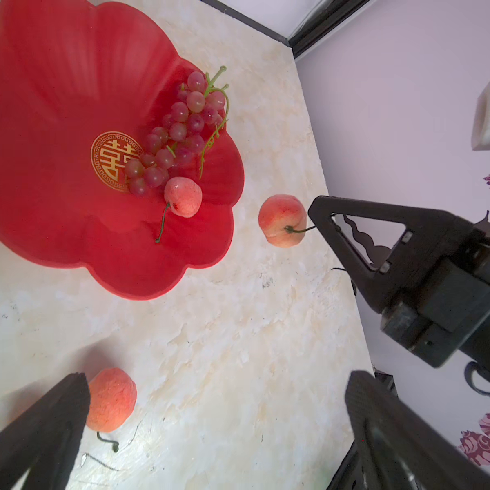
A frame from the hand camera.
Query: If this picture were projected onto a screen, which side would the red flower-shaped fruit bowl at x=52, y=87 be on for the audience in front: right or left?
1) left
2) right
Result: 1)
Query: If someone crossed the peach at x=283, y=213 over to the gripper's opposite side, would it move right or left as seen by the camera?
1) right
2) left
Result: 2)
